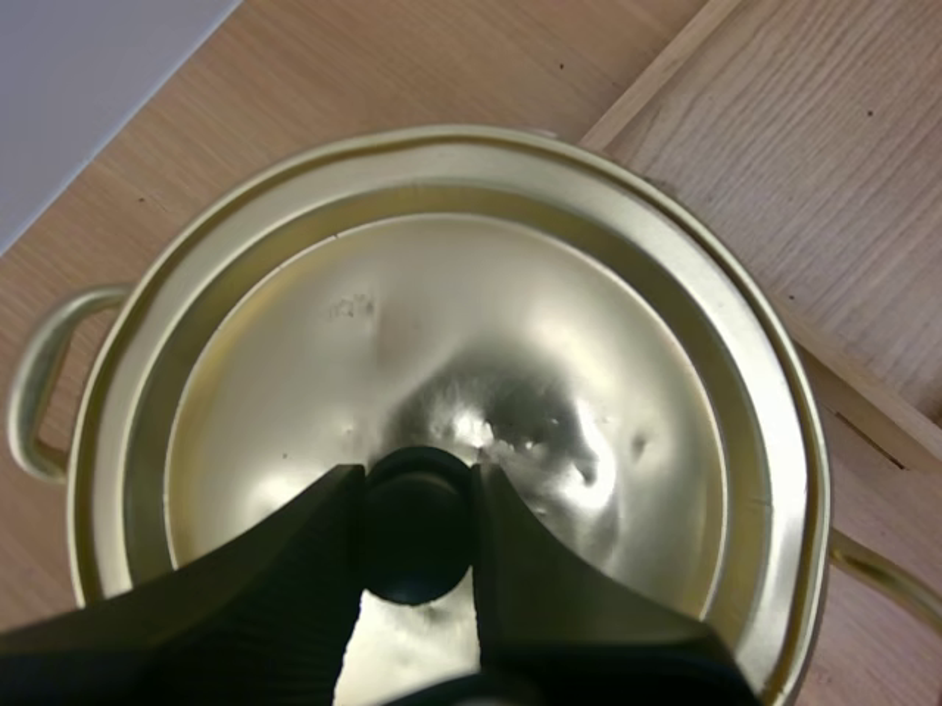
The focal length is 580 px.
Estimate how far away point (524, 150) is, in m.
0.130
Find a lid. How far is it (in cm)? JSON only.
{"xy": [476, 293], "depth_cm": 13.6}
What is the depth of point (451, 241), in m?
0.137
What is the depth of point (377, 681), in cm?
13.3
